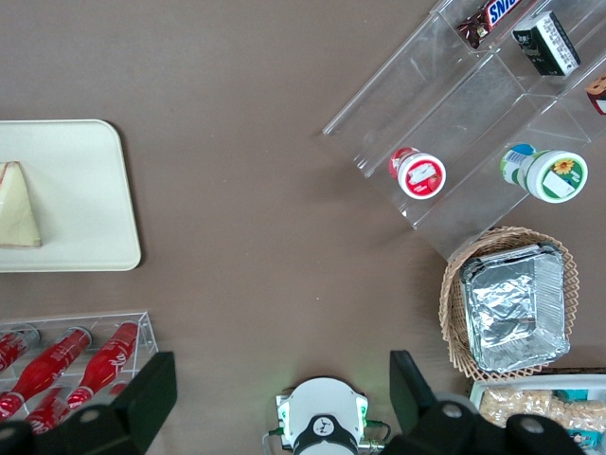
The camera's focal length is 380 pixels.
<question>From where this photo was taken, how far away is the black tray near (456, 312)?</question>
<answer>No black tray in this image</answer>
<question>please estimate depth for the cream tray near (85, 190)</question>
<answer>About 626mm</answer>
